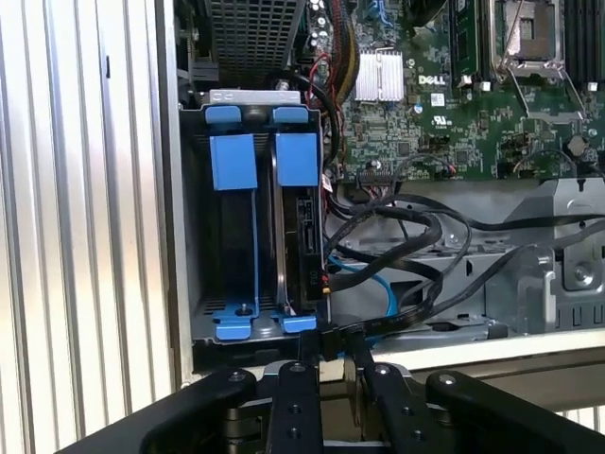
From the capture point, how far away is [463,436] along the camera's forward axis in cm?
8.9

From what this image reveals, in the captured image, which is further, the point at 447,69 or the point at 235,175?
the point at 447,69

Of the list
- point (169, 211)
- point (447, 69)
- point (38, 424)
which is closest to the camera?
point (169, 211)

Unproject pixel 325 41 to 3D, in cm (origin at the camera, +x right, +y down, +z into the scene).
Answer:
(2.1, -16.6, 32.3)

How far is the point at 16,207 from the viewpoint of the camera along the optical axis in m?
0.299

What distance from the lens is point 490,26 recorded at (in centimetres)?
35.1

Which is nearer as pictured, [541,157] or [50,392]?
[50,392]

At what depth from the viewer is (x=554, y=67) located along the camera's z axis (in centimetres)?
36.0

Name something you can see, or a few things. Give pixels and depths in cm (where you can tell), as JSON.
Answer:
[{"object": "disk", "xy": [306, 236], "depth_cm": 19.2}, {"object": "blue wire", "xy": [391, 299]}]

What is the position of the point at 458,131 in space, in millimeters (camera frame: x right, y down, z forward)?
(148, -94, 350)

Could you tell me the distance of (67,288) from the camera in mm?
306

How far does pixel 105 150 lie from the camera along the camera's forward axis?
0.313 meters

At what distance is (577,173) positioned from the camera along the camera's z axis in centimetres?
37.0

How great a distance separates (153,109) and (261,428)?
0.298 meters

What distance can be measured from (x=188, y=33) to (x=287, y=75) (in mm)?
76

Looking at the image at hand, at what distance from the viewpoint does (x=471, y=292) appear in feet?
0.830

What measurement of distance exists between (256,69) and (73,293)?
0.233 metres

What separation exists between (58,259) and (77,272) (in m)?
0.018
